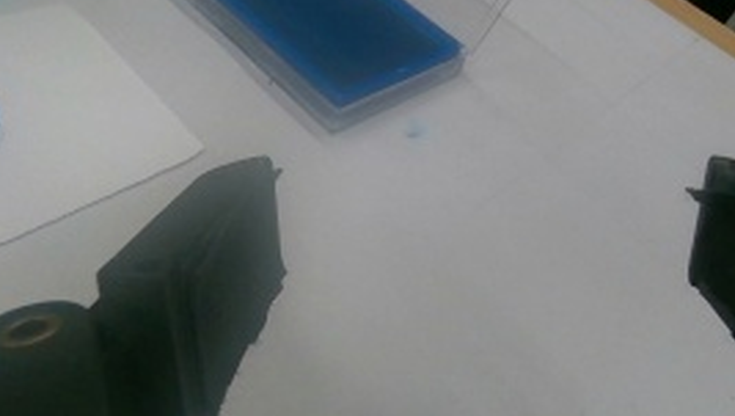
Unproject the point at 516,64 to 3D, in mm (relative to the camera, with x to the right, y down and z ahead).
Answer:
(82, -79, 319)

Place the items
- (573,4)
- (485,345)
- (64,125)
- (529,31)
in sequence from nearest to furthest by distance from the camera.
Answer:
(485,345), (64,125), (529,31), (573,4)

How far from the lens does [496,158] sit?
0.267 metres

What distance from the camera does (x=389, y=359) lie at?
0.194m

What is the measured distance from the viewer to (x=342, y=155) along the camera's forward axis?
0.247 meters

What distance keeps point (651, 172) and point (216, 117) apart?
207mm

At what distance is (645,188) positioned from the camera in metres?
0.276

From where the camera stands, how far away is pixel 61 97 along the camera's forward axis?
23.5 centimetres

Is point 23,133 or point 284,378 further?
point 23,133

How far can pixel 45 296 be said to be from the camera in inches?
7.27

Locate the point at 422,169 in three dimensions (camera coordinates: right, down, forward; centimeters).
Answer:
(2.4, -1.6, 25.1)

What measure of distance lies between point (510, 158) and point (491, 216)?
0.130ft

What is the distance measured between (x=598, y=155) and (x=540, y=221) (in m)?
0.064

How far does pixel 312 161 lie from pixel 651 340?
0.148 meters

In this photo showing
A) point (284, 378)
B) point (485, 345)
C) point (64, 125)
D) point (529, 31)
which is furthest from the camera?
point (529, 31)

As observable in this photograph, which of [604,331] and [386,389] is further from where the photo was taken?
[604,331]

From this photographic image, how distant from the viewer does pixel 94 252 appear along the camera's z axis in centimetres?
19.7

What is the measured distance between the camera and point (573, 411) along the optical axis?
19.4 centimetres

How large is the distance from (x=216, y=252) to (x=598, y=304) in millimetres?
189

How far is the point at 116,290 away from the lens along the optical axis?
6.5 cm

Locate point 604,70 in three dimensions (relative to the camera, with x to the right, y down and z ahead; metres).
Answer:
(0.141, -0.082, 0.338)

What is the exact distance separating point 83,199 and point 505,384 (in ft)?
0.496
